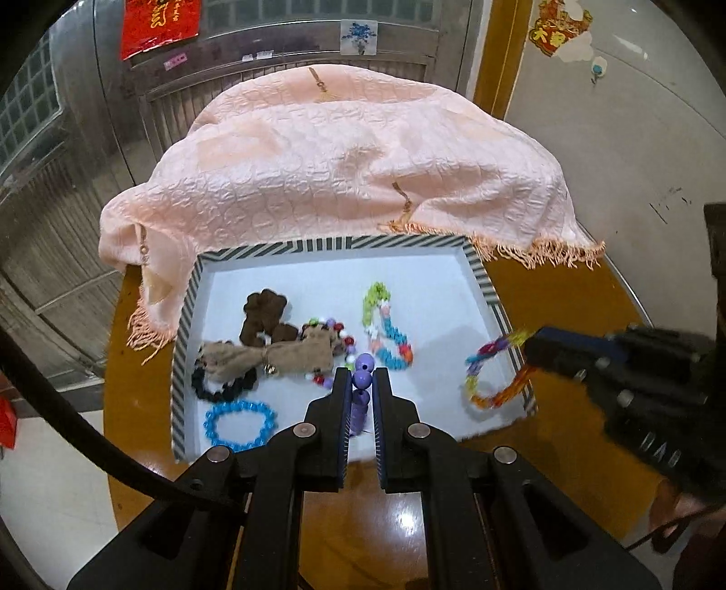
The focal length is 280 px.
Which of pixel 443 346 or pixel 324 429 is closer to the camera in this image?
pixel 324 429

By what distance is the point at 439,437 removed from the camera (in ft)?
0.247

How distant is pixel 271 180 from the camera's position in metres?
0.272

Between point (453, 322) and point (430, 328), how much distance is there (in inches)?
1.15

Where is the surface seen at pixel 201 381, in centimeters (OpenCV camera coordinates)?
(-15.6, 7.3, 22.9)

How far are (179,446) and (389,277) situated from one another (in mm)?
283

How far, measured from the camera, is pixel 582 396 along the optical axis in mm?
255

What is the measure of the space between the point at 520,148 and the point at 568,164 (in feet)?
0.845

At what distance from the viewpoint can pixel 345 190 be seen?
1.022ft

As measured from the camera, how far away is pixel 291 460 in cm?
6.5

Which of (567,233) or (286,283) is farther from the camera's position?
(567,233)

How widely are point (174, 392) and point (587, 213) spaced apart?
29.22 inches

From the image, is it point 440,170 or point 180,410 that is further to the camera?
point 440,170

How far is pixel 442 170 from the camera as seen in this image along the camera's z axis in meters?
0.325

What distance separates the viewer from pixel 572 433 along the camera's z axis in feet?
0.754

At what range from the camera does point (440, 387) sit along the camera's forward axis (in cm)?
25.7

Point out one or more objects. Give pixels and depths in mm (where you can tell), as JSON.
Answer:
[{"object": "multicolour bracelet", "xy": [490, 376]}, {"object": "tray", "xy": [480, 272], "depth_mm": 304}]

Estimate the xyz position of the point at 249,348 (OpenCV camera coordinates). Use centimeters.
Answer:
(-10.0, 3.8, 22.7)
